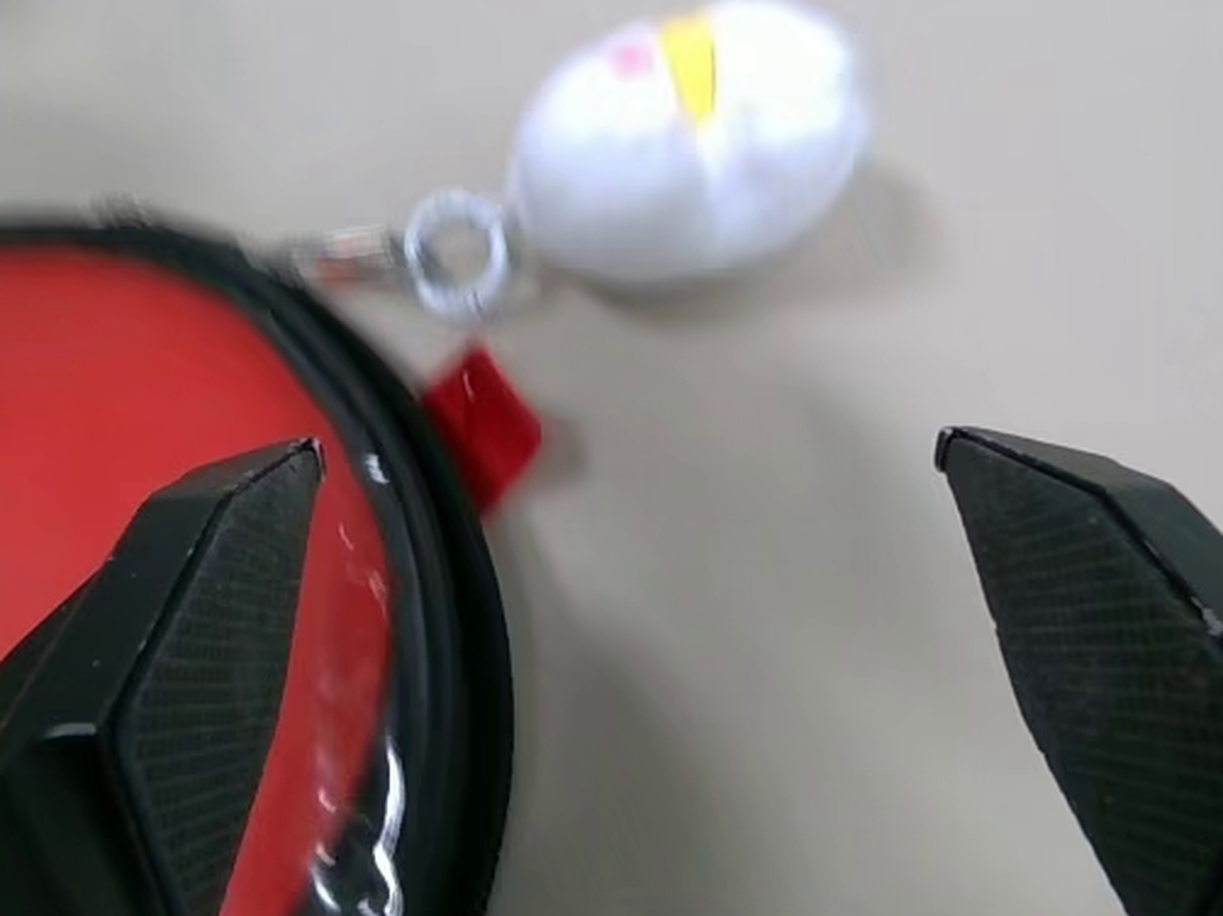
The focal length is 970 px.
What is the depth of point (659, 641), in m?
0.146
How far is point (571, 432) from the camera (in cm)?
16.6
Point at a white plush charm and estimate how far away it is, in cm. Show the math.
Location: (683, 147)
Endpoints: (510, 200), (859, 92)
Apparent size = sqrt((859 - 510)^2 + (200 - 92)^2) = 365 px
True size: about 6.4 cm
Distance = focal length * true size / apparent size = 970 * 6.4 / 365 = 17.0 cm
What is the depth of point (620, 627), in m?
0.148
